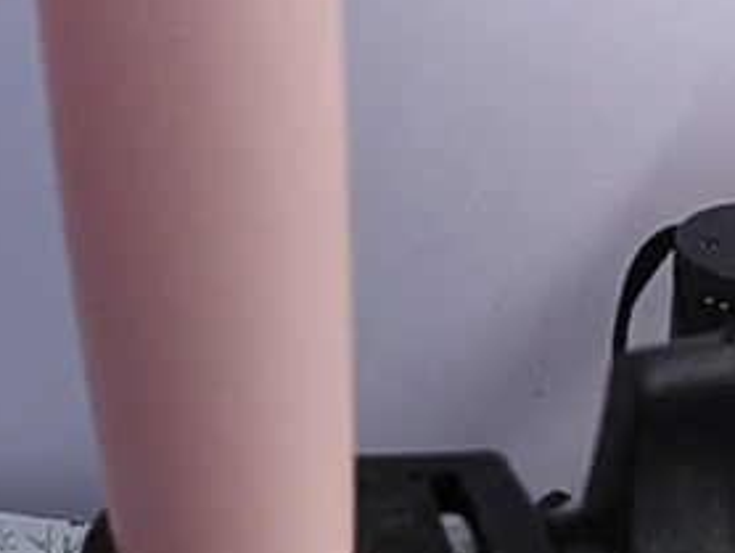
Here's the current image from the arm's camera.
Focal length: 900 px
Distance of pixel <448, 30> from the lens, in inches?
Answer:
24.3
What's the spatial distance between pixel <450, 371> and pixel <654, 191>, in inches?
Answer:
8.3
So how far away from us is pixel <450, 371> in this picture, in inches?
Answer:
28.2
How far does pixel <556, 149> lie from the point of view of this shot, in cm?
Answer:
64.8
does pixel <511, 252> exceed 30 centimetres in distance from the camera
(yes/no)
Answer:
yes
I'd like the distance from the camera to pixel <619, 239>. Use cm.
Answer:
67.1
